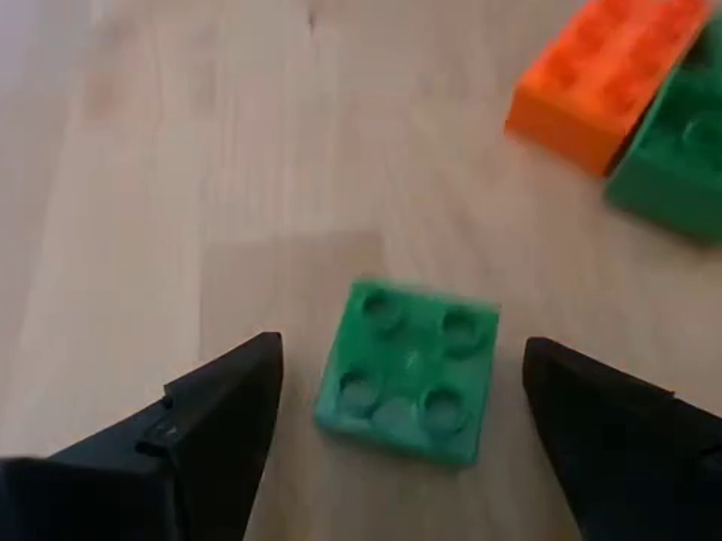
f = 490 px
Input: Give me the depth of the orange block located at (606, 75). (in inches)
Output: 5.0 in from the camera.
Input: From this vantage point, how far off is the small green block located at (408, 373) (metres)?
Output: Roughly 0.100 m.
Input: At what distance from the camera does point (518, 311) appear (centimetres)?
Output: 11.9 cm, roughly.
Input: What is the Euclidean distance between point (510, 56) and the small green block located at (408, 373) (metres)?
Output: Around 0.117 m, point to point.
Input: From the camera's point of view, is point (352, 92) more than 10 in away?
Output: No.
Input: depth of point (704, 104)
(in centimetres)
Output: I'd say 11.8 cm.
